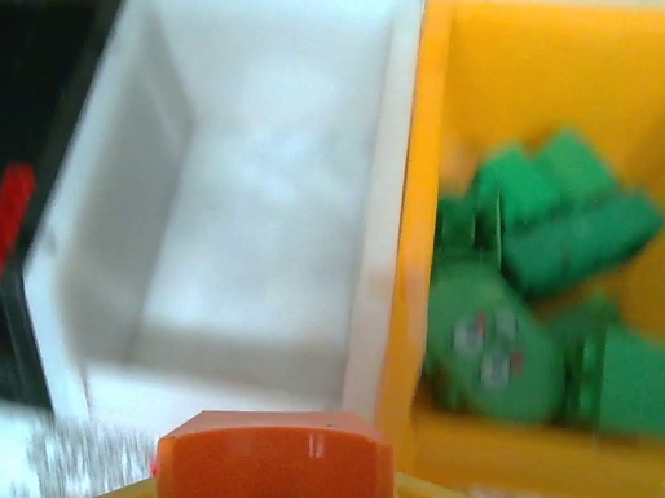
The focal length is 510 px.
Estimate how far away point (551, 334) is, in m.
0.197
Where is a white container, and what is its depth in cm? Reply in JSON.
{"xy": [208, 270], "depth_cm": 24.6}
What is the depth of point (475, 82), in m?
0.209
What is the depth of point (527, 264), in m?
0.195
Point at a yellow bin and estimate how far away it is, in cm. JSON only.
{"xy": [523, 71], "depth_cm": 20.2}
